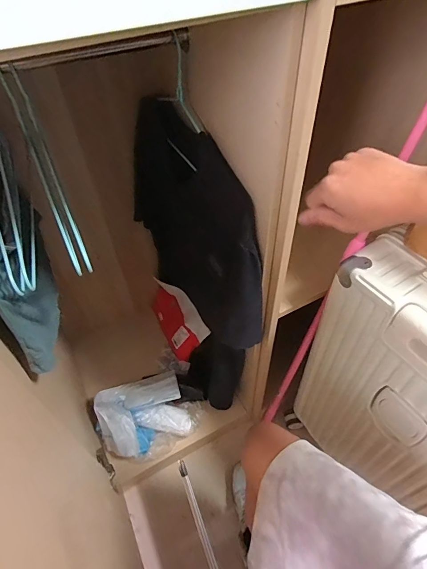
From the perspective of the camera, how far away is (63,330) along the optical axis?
3.670ft

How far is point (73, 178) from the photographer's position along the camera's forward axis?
0.886 metres

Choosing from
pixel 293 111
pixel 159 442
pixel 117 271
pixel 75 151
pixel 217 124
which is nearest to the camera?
pixel 293 111

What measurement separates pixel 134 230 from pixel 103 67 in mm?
434

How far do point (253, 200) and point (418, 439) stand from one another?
482mm

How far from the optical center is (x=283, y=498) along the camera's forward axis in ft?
1.633

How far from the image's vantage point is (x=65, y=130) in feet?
2.595

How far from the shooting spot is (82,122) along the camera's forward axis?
2.577 feet

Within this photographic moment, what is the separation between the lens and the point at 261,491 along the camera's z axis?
20.65 inches

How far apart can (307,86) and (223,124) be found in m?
0.177

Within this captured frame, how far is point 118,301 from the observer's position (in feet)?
3.842

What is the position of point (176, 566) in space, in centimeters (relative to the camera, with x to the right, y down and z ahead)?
(-8.8, 66.7, 83.2)

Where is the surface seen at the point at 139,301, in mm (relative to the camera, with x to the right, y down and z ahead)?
(-249, 58, 1185)

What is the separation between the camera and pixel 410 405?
570 mm

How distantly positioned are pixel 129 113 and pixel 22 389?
0.611m

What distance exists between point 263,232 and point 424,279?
252mm

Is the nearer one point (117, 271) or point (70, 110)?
point (70, 110)

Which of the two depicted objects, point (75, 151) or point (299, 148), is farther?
point (75, 151)

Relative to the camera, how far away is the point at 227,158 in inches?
21.48

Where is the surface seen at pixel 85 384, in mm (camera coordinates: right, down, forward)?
(-401, 314, 1102)

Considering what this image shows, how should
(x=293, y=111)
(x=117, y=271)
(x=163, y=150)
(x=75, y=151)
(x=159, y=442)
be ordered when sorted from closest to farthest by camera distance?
(x=293, y=111)
(x=163, y=150)
(x=75, y=151)
(x=159, y=442)
(x=117, y=271)

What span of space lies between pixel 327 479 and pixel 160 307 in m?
0.800
